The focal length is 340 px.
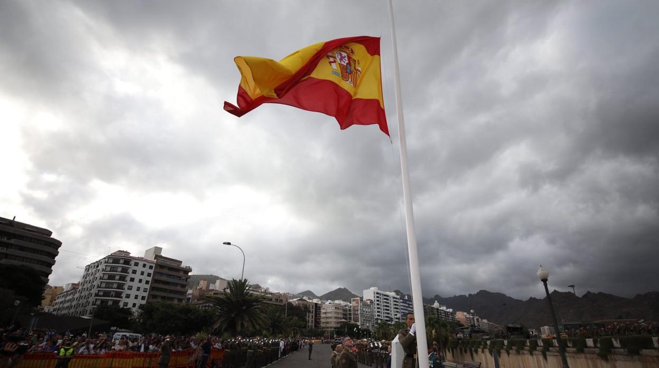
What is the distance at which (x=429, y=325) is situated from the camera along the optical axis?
40250 millimetres

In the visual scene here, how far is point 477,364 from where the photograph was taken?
1167cm

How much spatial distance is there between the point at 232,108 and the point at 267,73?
1.01 metres

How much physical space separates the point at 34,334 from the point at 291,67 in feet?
77.1

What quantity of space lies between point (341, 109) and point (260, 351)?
2073cm

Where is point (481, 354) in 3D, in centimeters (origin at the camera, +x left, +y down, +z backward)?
(-1217, 1369, -2691)

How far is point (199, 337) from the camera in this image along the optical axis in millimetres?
20547

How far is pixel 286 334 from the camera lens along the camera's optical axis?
6638cm

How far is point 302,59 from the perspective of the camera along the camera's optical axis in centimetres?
740

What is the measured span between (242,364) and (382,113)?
753 inches

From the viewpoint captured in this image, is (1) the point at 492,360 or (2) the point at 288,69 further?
(1) the point at 492,360

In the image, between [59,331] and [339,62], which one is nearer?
[339,62]

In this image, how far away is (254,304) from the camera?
28984mm

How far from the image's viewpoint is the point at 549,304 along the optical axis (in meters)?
11.5

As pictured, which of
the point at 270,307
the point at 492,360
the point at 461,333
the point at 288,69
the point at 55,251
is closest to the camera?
the point at 288,69

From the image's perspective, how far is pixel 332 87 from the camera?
310 inches

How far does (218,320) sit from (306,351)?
1135 inches

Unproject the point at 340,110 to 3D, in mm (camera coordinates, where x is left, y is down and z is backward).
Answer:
(-255, -1726, -7922)

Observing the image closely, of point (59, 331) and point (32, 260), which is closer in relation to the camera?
point (59, 331)

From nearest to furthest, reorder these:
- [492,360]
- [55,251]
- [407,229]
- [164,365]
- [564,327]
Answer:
[407,229]
[164,365]
[492,360]
[564,327]
[55,251]

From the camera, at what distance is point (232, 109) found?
681 cm

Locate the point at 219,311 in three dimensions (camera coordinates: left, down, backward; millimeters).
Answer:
(9399, 10886, -28656)

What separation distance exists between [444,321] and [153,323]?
170ft
